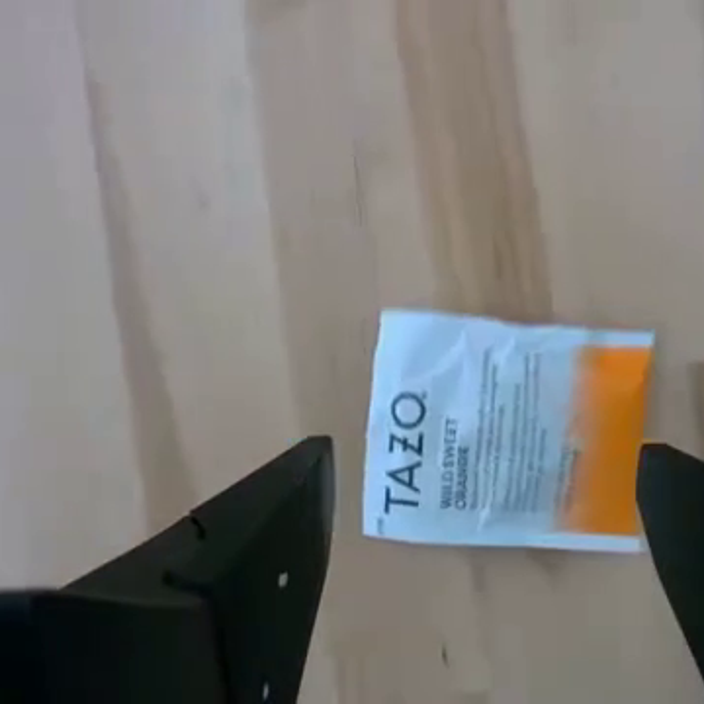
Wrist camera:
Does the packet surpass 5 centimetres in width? Yes
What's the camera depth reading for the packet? The packet sits about 20.2 centimetres away.
